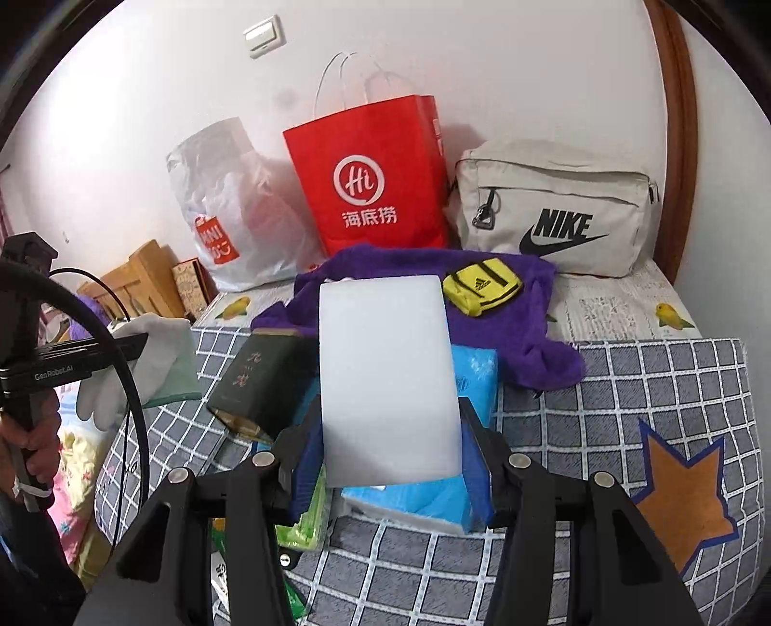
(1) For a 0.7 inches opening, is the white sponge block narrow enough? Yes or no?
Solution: no
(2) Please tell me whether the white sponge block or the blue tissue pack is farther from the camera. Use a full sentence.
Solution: Looking at the white sponge block and the blue tissue pack, the one further back is the blue tissue pack.
